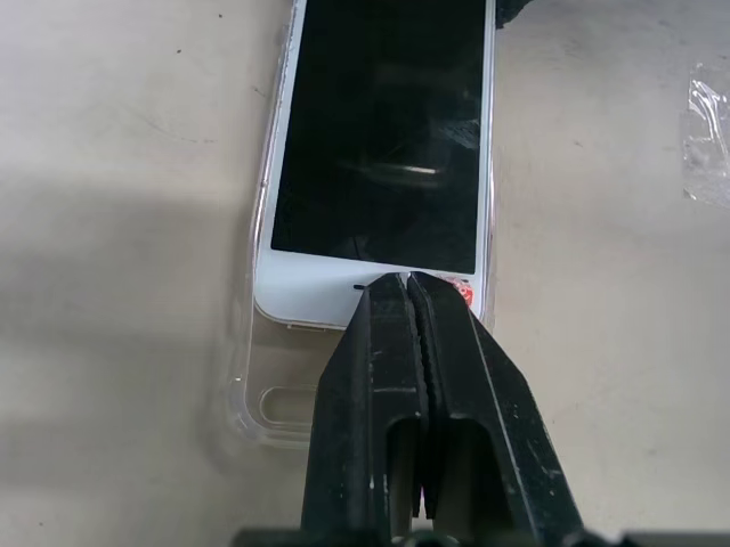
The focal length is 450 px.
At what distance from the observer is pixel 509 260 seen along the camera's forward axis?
11.1cm

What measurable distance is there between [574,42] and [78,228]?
14.6 cm

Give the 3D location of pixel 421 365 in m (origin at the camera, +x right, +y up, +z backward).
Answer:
(0.008, -0.013, -0.067)

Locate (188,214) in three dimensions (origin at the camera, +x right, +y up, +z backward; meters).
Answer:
(-0.042, 0.014, -0.106)

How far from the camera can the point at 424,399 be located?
0.062 metres

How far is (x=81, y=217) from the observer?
0.104m

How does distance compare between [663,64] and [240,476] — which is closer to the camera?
[240,476]

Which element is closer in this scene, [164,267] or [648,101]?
[164,267]

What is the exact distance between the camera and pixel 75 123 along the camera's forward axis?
0.358 ft

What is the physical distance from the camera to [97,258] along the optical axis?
4.00 inches

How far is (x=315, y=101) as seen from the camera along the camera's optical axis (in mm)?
108

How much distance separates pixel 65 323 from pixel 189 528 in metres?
0.051

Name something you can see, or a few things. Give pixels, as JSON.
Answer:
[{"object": "clear plastic phone case", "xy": [257, 405]}]

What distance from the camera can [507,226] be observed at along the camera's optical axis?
0.372 feet

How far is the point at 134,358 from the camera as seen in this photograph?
97 mm

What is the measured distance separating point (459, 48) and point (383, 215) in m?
0.052
